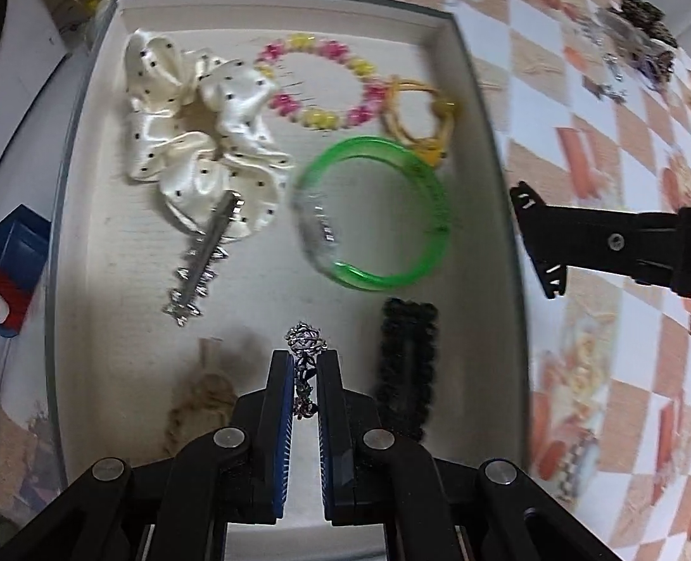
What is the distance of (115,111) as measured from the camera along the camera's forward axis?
6.81 inches

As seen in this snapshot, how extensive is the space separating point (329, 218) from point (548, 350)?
0.512 feet

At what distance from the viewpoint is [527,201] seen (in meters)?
0.133

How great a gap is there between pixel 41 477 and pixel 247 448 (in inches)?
6.51

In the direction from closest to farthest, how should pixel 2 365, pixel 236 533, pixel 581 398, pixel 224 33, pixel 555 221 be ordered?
pixel 555 221, pixel 236 533, pixel 224 33, pixel 581 398, pixel 2 365

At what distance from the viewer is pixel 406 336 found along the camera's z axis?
18.7cm

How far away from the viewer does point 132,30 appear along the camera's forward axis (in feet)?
0.587

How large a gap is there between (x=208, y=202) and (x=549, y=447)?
0.787 ft

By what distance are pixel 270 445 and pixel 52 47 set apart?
1052 millimetres

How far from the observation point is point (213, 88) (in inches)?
5.77

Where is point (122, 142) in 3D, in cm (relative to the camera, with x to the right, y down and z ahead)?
(-11.6, -7.2, 17.2)

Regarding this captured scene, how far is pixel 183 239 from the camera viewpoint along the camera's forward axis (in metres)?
0.172

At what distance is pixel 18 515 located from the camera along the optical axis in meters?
0.130

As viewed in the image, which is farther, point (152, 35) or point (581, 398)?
point (581, 398)

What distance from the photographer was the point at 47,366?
4.77 inches

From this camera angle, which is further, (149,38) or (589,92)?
(589,92)

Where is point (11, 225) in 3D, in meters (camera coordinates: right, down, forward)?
(-0.720, -0.113, 0.613)

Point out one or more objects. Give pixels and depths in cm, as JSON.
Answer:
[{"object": "small silver charm", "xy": [305, 338], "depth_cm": 13.4}, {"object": "tray", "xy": [365, 320], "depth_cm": 18.7}]
